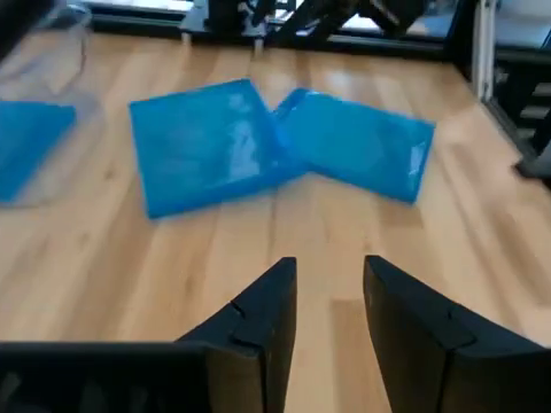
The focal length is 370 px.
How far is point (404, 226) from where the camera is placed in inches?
12.77

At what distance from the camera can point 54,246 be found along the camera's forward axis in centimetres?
28.5

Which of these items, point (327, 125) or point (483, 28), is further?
point (483, 28)

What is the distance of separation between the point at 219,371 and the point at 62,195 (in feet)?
1.101

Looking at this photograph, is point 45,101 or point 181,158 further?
point 45,101

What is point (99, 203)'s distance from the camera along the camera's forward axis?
0.321m

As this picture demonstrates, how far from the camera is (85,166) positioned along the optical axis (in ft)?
1.167

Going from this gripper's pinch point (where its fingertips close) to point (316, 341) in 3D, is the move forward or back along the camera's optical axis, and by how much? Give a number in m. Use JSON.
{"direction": "forward", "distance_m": 0.132}

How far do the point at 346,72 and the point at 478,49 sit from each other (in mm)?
197

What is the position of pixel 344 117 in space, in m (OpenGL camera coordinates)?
(0.081, 0.102, -0.425)

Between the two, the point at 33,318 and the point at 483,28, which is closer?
the point at 33,318

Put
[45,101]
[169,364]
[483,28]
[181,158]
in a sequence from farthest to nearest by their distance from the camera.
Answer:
1. [483,28]
2. [45,101]
3. [181,158]
4. [169,364]

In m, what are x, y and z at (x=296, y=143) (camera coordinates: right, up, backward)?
(0.022, 0.064, -0.380)

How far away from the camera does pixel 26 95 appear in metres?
0.441

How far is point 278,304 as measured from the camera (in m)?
0.073

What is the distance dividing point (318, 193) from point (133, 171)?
174 mm

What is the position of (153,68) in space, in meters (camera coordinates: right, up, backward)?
(-0.167, 0.190, -0.522)

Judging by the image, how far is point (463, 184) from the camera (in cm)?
37.8

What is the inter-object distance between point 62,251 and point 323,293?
0.634ft

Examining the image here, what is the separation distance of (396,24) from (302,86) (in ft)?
0.727

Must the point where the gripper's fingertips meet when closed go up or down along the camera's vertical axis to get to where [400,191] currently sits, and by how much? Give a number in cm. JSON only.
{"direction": "up", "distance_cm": 3.5}

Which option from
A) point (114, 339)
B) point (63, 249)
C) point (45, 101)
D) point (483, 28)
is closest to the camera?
point (114, 339)

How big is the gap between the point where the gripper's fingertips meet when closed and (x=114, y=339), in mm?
182

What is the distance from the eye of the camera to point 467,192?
1.207 ft

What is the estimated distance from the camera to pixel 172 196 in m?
0.316

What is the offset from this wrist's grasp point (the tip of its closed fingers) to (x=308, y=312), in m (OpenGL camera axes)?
(0.006, -0.053, -0.146)

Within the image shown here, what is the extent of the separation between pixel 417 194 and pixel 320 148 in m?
0.105
